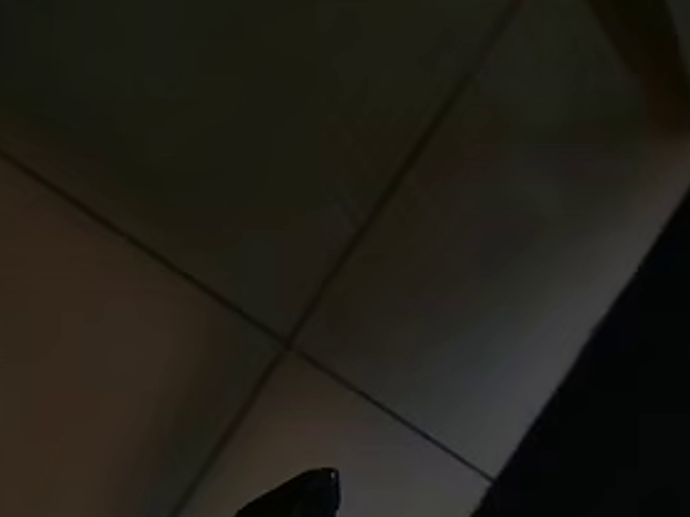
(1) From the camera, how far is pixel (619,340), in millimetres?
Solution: 555
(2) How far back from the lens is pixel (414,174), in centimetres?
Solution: 61.9
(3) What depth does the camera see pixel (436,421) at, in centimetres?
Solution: 57.5
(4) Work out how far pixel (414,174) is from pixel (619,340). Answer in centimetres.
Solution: 16.0
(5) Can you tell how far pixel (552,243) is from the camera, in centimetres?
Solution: 58.1
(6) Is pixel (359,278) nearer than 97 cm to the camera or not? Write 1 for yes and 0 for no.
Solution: 1
